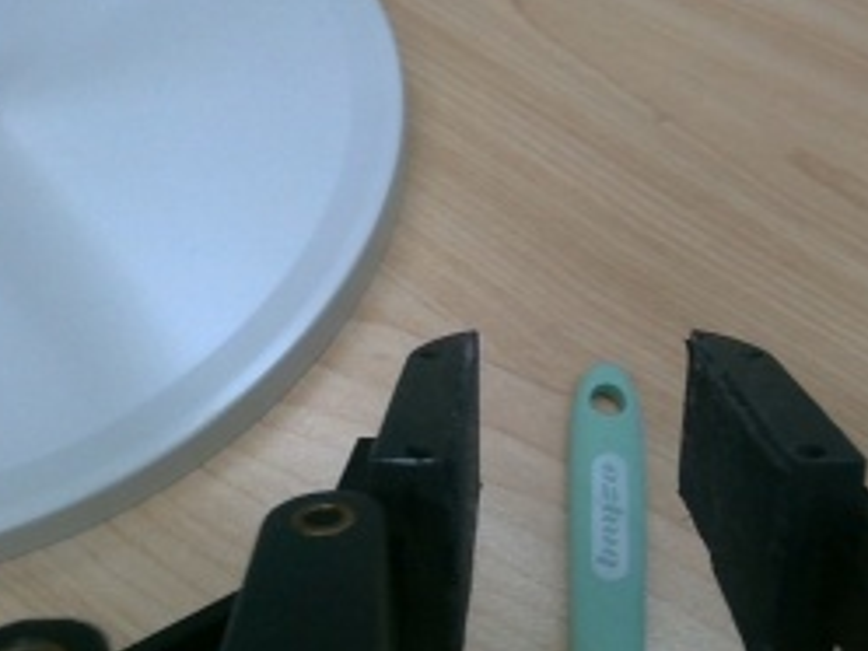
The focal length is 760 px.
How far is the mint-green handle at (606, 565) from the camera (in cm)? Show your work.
Real size ≈ 1.4 cm
Endpoints: (572, 565), (645, 565)
Apparent size = 645 - 572 = 73 px
Distance = focal length · real size / apparent size = 760 · 1.4 / 73 = 14.6 cm
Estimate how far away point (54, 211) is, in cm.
16.4
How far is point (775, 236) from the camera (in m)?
0.19
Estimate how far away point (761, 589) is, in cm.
7.9
